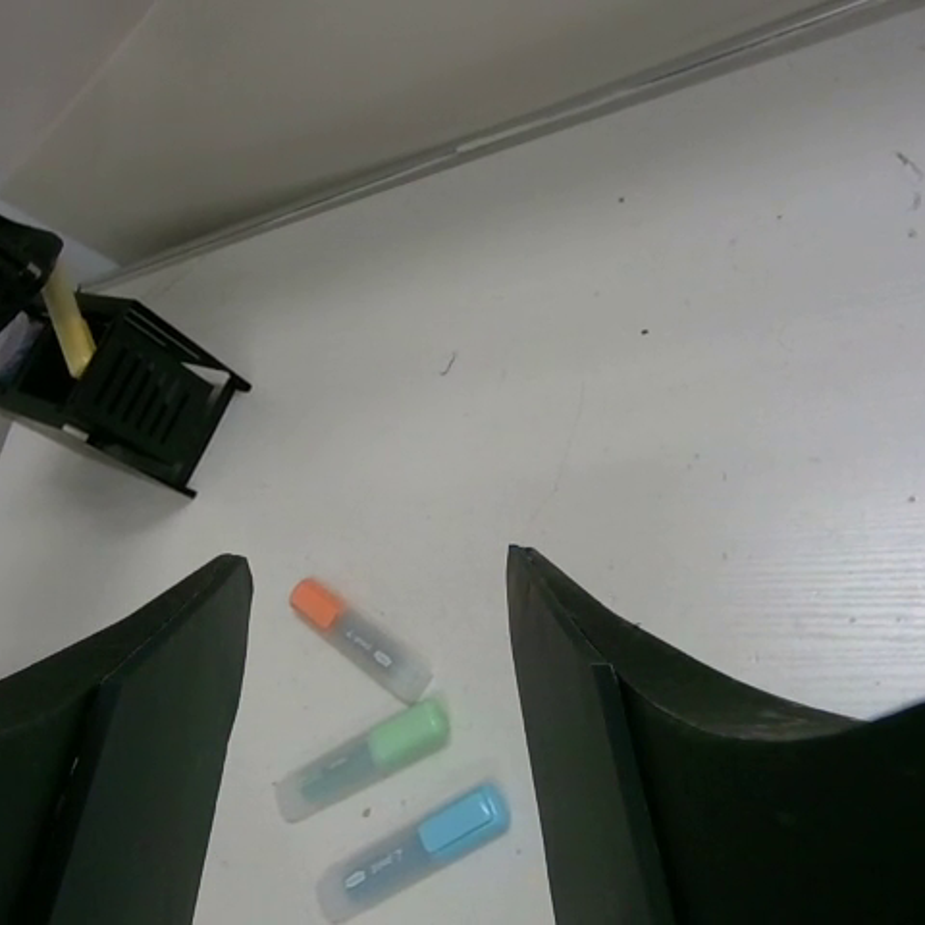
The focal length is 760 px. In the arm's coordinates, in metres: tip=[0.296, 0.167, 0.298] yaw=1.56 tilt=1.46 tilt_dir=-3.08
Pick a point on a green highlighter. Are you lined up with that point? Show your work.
Green highlighter: at (415, 733)
Going straight down, the gripper lands at: (702, 780)
Gap right in the picture: about -0.144 m
Gap up in the picture: about 0.037 m
Picture right, in the arm's axes = (cos(yaw), sin(yaw)) = (cos(1.56), sin(1.56)) = (0.011, 1.000)
Picture up, in the arm's axes = (-sin(yaw), cos(yaw)) = (-1.000, 0.011)
Move = gap right * picture right + gap up * picture up = -0.144 * (0.011, 1.000) + 0.037 * (-1.000, 0.011) = (-0.039, -0.144) m
Goal = tip + move = (0.296, 0.167) + (-0.039, -0.144) = (0.257, 0.023) m
Length of the move = sqrt((-0.039)^2 + (-0.144)^2) = 0.149 m
Lined up (within 0.02 m)? 0.149 >= 0.02, so no
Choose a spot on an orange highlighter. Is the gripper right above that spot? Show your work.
Orange highlighter: at (351, 634)
Going straight down, the gripper lands at: (702, 780)
Gap right in the picture: about -0.185 m
Gap up in the picture: about 0.100 m
Picture right, in the arm's axes = (cos(yaw), sin(yaw)) = (cos(1.56), sin(1.56)) = (0.011, 1.000)
Picture up, in the arm's axes = (-sin(yaw), cos(yaw)) = (-1.000, 0.011)
Move = gap right * picture right + gap up * picture up = -0.185 * (0.011, 1.000) + 0.100 * (-1.000, 0.011) = (-0.102, -0.184) m
Goal = tip + move = (0.296, 0.167) + (-0.102, -0.184) = (0.194, -0.017) m
Length of the move = sqrt((-0.102)^2 + (-0.184)^2) = 0.210 m
Lined up (within 0.02 m)? 0.210 >= 0.02, so no
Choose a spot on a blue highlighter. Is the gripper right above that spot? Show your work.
Blue highlighter: at (475, 818)
Going straight down, the gripper lands at: (702, 780)
Gap right in the picture: about -0.112 m
Gap up in the picture: about -0.008 m
Picture right, in the arm's axes = (cos(yaw), sin(yaw)) = (cos(1.56), sin(1.56)) = (0.011, 1.000)
Picture up, in the arm's axes = (-sin(yaw), cos(yaw)) = (-1.000, 0.011)
Move = gap right * picture right + gap up * picture up = -0.112 * (0.011, 1.000) + (-0.008) * (-1.000, 0.011) = (0.007, -0.112) m
Goal = tip + move = (0.296, 0.167) + (0.007, -0.112) = (0.303, 0.055) m
Length of the move = sqrt(0.007^2 + (-0.112)^2) = 0.112 m
Lined up (within 0.02 m)? 0.112 >= 0.02, so no
